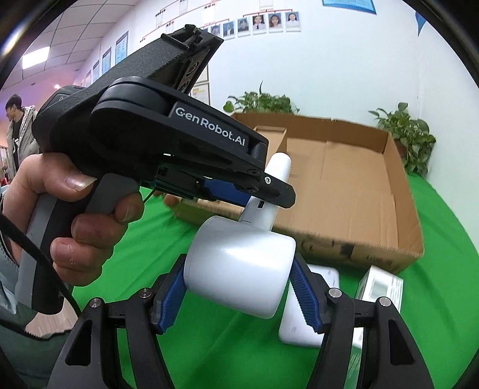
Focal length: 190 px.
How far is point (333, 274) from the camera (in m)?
0.199
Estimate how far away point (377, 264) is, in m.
0.196
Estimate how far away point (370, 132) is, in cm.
35.0
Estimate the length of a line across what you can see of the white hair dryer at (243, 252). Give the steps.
True size ~ 5.9 cm
Opposite edges: (195, 235), (290, 270)
Size in pixels = sqrt((290 - 195)**2 + (270 - 235)**2) = 101 px
